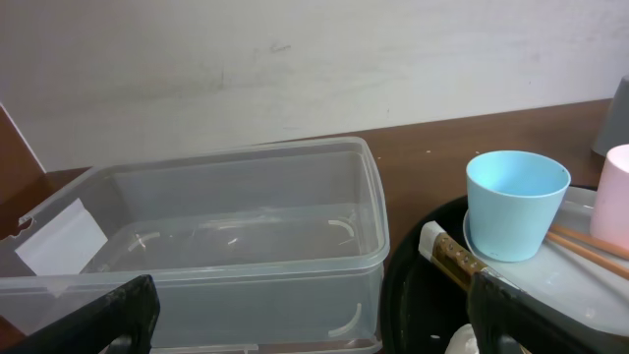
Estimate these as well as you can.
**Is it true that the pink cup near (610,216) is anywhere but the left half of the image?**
yes

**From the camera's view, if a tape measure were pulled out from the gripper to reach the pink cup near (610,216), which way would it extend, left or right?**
right

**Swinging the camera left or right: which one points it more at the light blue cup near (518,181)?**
right

